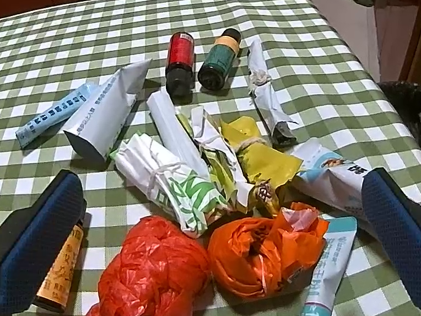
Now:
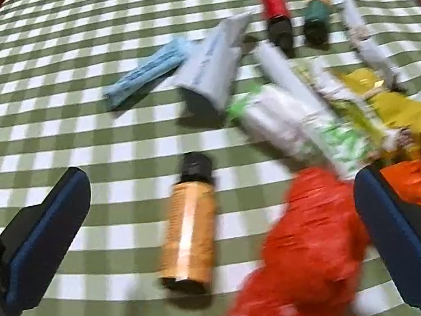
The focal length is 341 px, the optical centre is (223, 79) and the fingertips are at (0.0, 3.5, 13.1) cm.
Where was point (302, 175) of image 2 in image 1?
[140, 222]
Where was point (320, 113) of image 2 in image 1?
[180, 164]
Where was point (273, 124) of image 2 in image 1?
[135, 171]
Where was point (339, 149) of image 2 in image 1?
[183, 200]
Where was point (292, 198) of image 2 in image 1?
[124, 243]
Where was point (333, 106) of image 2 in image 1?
[205, 155]
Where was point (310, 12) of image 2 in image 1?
[210, 58]
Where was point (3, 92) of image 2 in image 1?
out of view
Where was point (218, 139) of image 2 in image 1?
[100, 180]
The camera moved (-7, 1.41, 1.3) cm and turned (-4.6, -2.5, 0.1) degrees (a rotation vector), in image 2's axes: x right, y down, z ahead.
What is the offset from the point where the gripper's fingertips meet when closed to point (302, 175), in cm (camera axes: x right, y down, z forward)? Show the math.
Same point in image 1: (140, 222)
Lens distortion: too large to triangulate
Estimated depth ~ 14.8 cm
Right of the camera ~ 3.6 cm
Down from the camera ~ 4.4 cm
From the fingertips = (right, down, depth) - fingertips = (3.6, 4.4, 14.8) - (0.0, 3.5, 13.1) = (3.6, 0.9, 1.7) cm
Would the fingertips close on that exact spot? maybe
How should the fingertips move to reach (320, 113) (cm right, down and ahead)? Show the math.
Same point in image 1: (180, 164)
Lens distortion: small
Without the rotation = (180, 164) rotated by (4.6, 2.5, -0.1) degrees = (196, 135)
Disparity in x = 196 - 320 = -124 px
Pixels from centre = 196 - 223 = -27 px
Depth = (focal length * move right - pixels from centre * move ahead) / disparity = (341 * (-7) - (-27) * 1.3) / (-124) = (-2387 - (-35.1)) / (-124) = -2351.9 / (-124) = 19.0 cm
Right of the camera ~ 5.6 cm
Down from the camera ~ 2.0 cm
From the fingertips = (right, down, depth) - fingertips = (5.6, 2.0, 19.0) - (0.0, 3.5, 13.1) = (5.6, -1.5, 5.9) cm
Would the fingertips close on that exact spot? no
